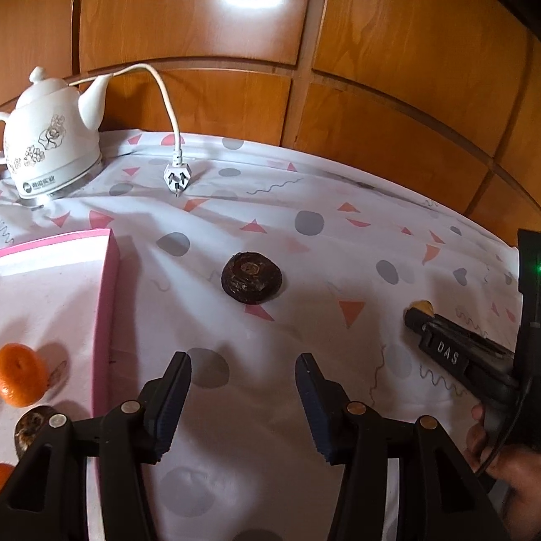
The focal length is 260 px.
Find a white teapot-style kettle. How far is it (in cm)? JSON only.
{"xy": [47, 142], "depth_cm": 20.4}
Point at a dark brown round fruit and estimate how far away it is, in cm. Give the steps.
Location: (251, 277)
Edges: (227, 262), (274, 295)
Span in the image = √((274 - 227)² + (295 - 262)²) = 57 px
Actual span ≈ 4.2 cm
Distance from the camera = focal length · actual span / span in the image = 260 · 4.2 / 57 = 19.2 cm
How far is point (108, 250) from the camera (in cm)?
16.9
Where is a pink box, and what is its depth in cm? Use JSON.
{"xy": [107, 300], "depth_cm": 15.7}
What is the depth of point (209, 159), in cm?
34.0
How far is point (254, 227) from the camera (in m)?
0.242
